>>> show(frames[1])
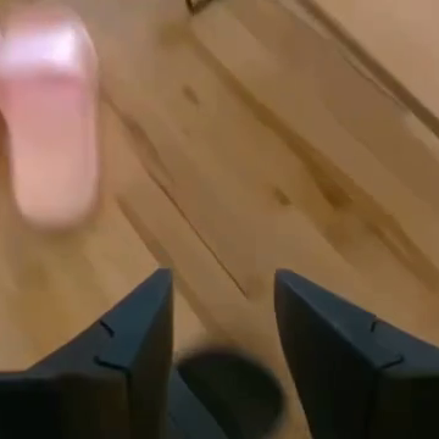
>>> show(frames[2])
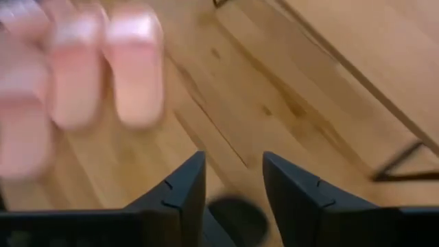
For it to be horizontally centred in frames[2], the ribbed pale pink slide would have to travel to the right.
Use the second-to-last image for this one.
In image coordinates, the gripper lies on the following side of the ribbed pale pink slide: right.
